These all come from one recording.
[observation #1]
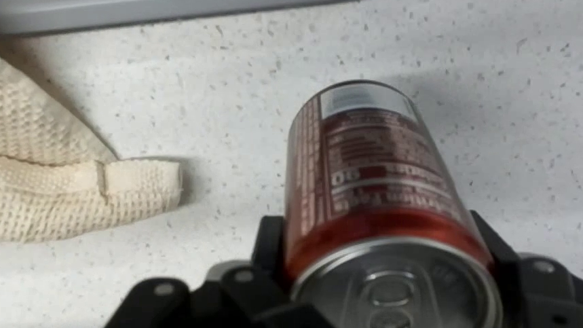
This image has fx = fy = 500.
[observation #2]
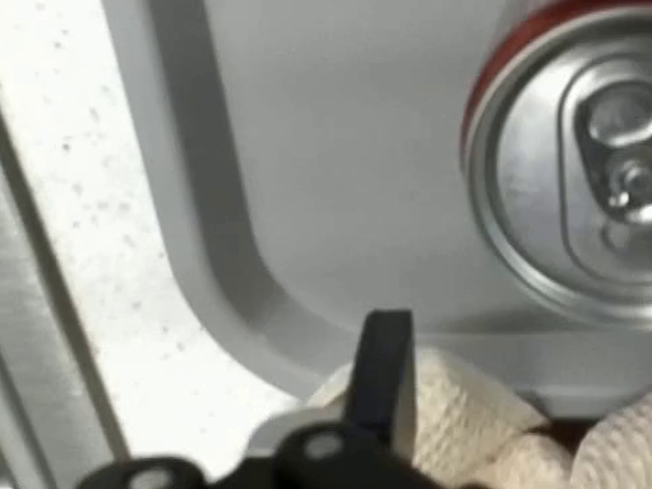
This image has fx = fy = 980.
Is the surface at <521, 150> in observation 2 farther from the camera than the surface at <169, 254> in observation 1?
no
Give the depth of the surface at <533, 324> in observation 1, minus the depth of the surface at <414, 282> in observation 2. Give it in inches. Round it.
-8
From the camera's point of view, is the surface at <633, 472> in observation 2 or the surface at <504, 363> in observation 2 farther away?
surface at <504, 363> in observation 2
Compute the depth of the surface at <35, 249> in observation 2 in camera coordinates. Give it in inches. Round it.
12
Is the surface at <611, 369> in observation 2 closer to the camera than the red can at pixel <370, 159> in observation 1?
no
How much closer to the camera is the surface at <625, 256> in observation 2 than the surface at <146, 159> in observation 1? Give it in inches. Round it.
5
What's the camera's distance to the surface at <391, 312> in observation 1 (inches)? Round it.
5
